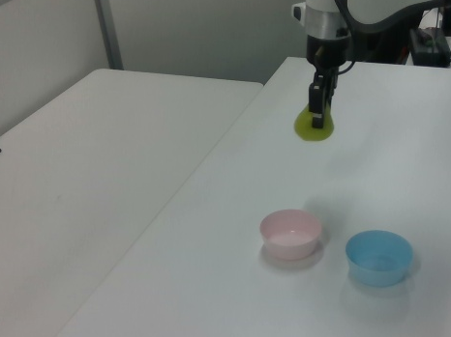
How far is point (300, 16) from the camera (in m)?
1.046
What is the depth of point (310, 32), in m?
1.013
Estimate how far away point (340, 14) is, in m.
0.975
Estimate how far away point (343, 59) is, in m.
1.044
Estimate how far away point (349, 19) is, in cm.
88.7
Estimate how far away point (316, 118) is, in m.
1.109
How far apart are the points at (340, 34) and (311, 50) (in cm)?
6.3
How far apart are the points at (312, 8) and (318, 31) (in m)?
0.039
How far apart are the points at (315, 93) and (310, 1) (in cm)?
15.4
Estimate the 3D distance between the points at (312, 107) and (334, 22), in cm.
16.0
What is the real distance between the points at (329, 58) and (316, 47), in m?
0.029
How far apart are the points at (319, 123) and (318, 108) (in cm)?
4.3
